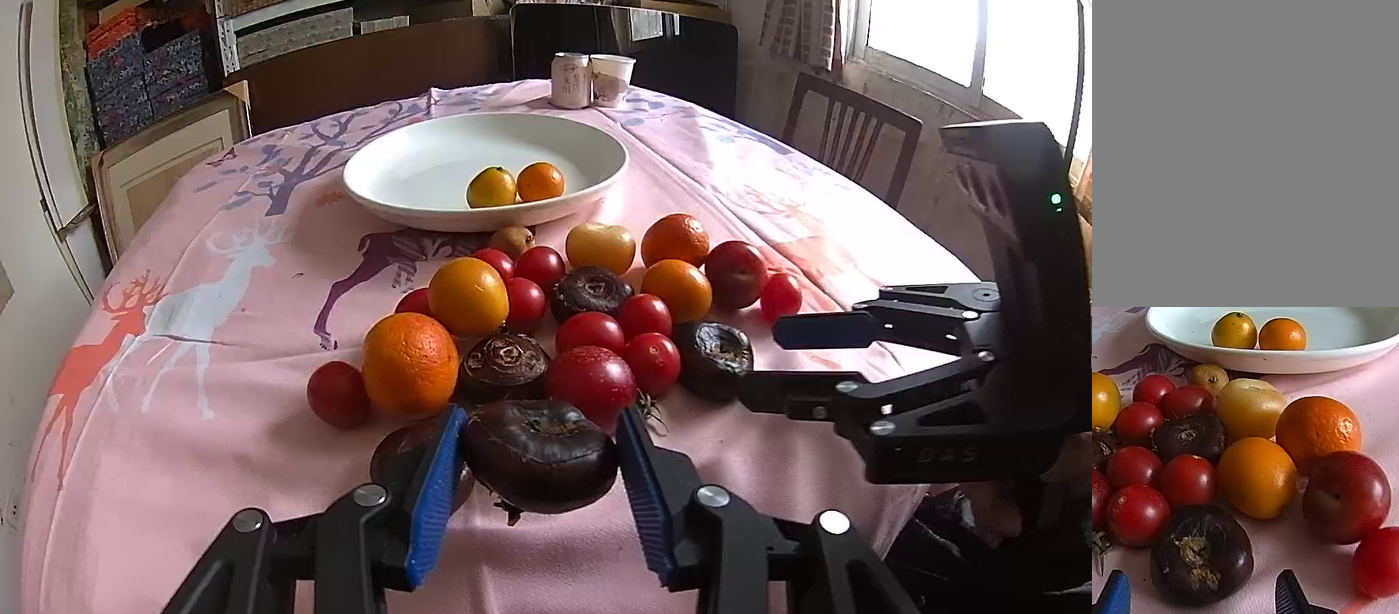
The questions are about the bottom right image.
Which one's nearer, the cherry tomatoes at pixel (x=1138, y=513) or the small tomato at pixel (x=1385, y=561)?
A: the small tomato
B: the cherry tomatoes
A: the small tomato
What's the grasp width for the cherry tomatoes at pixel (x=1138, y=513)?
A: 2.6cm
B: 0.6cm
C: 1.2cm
A: 2.6cm
